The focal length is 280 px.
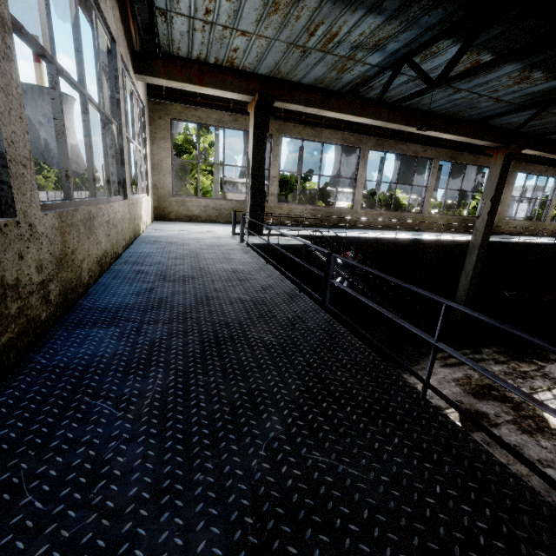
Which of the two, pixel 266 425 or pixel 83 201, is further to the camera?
pixel 83 201

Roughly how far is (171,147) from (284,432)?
10.8 meters

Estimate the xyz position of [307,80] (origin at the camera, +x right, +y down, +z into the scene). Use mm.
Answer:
(1118, -7370, 10367)

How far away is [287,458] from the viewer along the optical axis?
4.29 ft

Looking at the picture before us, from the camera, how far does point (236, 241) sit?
7184 millimetres

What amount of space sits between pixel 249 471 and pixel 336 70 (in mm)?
11667

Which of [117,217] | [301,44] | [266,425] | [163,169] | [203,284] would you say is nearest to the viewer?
[266,425]

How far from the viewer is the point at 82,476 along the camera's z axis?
1.16m

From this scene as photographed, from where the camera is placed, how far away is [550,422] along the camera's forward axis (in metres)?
7.44

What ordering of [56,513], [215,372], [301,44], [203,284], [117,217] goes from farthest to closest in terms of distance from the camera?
[301,44] → [117,217] → [203,284] → [215,372] → [56,513]

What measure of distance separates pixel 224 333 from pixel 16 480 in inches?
58.2

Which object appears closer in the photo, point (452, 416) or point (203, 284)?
point (203, 284)

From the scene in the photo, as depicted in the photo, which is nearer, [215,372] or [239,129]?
[215,372]

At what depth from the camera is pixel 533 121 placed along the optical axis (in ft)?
42.7

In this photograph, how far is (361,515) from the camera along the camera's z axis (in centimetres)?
109

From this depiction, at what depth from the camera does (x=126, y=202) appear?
17.7ft

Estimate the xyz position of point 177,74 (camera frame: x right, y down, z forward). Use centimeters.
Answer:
(-247, -502, 685)

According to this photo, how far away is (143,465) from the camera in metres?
1.22

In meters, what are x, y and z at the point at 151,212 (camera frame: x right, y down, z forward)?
(-4.44, -2.30, 9.77)

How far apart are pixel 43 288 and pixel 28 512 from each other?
1628mm

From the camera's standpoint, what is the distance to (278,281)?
4039 mm

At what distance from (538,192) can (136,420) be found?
268 ft

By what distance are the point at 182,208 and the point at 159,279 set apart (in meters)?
7.61
